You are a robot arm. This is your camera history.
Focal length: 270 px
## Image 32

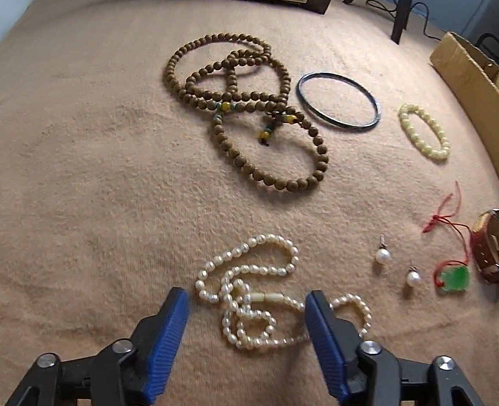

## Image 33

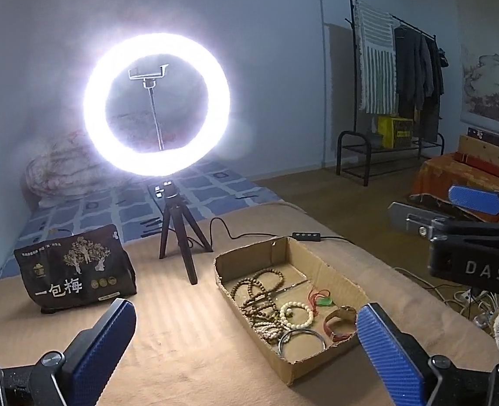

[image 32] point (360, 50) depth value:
250 millimeters
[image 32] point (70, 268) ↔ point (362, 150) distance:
191 millimeters
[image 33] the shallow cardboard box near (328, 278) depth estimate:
437 millimeters
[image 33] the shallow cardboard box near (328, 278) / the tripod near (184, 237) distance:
284 millimeters
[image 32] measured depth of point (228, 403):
96 millimeters
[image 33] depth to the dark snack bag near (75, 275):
421 millimeters
